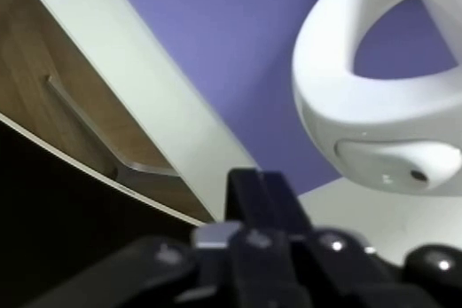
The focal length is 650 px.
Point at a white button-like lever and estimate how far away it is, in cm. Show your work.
Pixel: (401, 167)
Edge pixels: (344, 166), (461, 166)
Span in the image = 461 - 344 = 117 px
Actual span ≈ 3.5 cm
Depth = focal length · actual span / span in the image = 650 · 3.5 / 117 = 19.4 cm
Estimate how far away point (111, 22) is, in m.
0.37
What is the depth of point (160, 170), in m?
1.34
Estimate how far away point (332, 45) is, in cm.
24.7
